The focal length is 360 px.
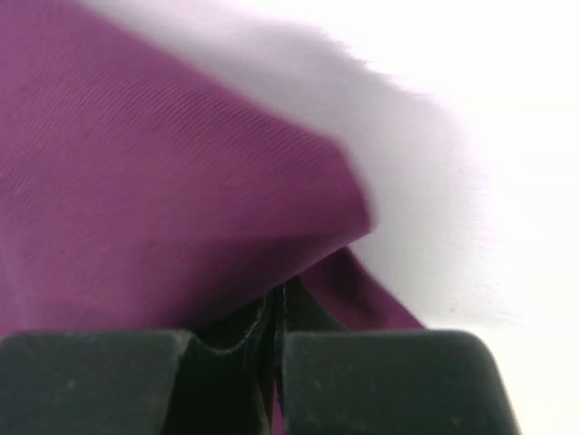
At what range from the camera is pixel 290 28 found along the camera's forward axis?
122 mm

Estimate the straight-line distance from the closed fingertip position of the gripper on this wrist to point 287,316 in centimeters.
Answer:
6.3

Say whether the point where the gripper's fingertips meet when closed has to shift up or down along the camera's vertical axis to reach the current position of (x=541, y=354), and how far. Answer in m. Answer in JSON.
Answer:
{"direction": "down", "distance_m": 0.030}

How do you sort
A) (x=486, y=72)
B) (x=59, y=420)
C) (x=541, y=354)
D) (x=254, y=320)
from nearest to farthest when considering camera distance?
(x=59, y=420) → (x=254, y=320) → (x=486, y=72) → (x=541, y=354)

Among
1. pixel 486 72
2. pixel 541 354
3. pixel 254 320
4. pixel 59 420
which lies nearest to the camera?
pixel 59 420

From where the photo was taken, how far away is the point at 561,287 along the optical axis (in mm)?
118

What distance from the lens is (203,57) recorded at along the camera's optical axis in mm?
138

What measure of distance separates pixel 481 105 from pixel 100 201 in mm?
127

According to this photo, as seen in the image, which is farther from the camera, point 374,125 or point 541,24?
point 374,125

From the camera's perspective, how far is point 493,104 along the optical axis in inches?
4.21

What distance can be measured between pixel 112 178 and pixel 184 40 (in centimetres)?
6.3

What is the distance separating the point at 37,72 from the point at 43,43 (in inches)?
0.42

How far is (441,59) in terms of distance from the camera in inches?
4.25

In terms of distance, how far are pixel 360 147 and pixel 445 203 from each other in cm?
3.5

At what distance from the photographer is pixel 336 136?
129 mm

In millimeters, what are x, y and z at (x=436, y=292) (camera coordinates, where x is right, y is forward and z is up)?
(55, 136, -27)

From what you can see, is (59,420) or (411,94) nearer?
(59,420)

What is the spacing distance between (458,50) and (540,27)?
2.0cm

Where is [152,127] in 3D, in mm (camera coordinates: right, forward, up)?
(-45, 114, 30)

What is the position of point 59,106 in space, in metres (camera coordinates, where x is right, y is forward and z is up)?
(-0.078, 0.119, 0.038)

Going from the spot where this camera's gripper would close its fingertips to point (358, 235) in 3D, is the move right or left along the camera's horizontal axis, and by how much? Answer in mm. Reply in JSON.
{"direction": "right", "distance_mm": 30}

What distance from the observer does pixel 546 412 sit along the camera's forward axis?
0.136m

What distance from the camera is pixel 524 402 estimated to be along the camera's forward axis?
138mm

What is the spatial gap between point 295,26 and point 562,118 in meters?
0.087

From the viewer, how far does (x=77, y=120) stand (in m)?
0.118

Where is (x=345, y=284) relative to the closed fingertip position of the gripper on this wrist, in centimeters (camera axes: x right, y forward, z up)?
(2.7, -0.4, -0.7)

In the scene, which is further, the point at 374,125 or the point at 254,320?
the point at 374,125
